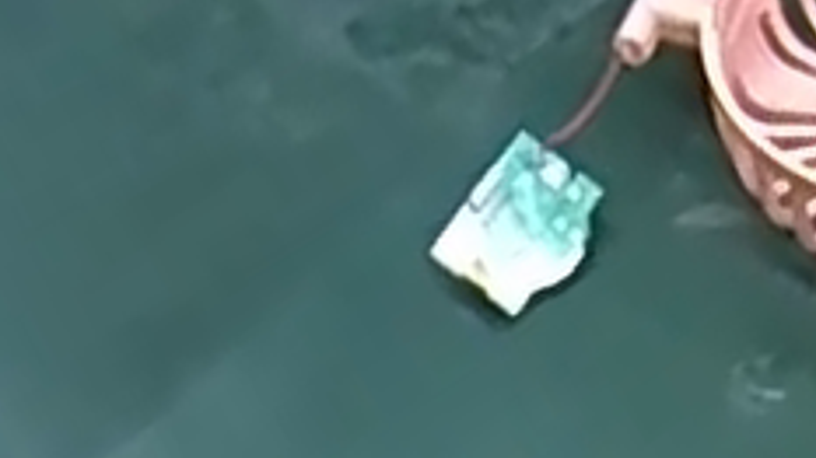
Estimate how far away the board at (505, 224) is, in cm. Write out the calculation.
Edges: (570, 162), (475, 291)
Physical size ≈ 3.0 cm
Apparent size = √((570 − 475)² + (291 − 162)²) = 160 px
Focal length ≈ 2080 px
Distance from the camera = focal length × physical size ÷ apparent size = 2080 × 3.0 ÷ 160 = 39.0 cm
